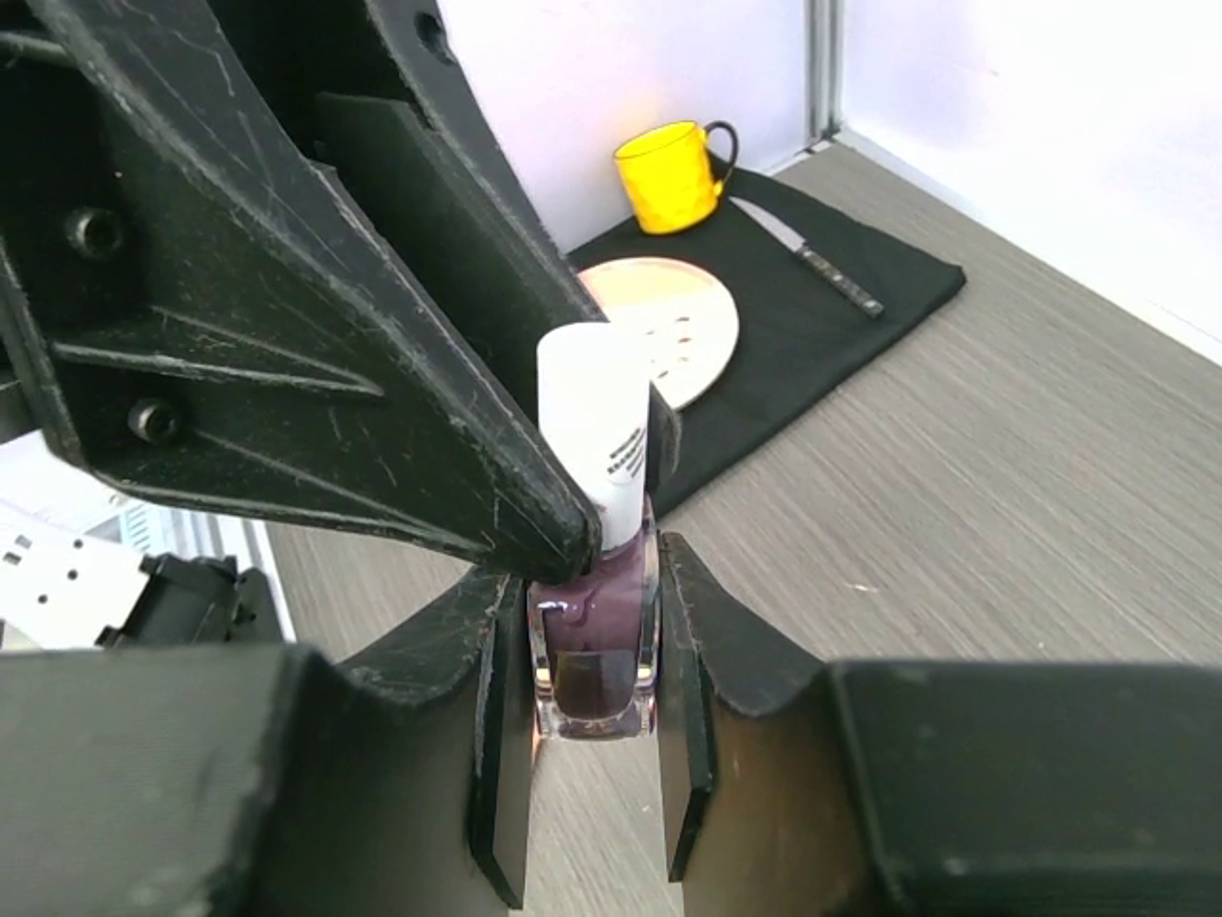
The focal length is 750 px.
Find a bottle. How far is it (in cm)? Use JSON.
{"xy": [592, 665], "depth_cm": 11.7}
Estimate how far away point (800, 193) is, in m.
0.753
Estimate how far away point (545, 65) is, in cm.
68.1
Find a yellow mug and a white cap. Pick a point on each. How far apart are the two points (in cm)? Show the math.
Yellow mug: pixel (669, 172), depth ≈ 72.1 cm
White cap: pixel (596, 430), depth ≈ 10.0 cm
Difference across the image ≈ 27.7 cm
Depth difference = 72.1 − 10.0 = 62.1 cm
Distance = √(difference across the image² + depth difference²) = √(27.7² + 62.1²) = 68.0 cm
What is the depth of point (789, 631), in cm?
50.2
